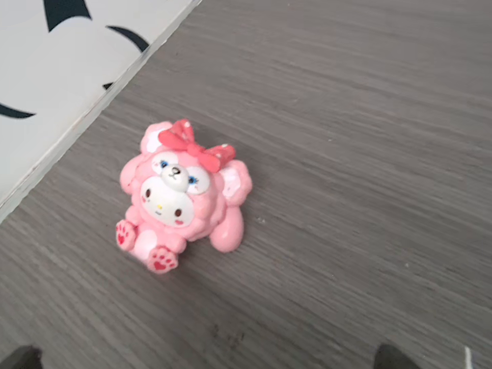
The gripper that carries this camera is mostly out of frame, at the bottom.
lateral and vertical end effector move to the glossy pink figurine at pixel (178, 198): 9 millimetres left, then 10 millimetres up.
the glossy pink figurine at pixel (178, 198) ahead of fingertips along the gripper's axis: 70 millimetres.
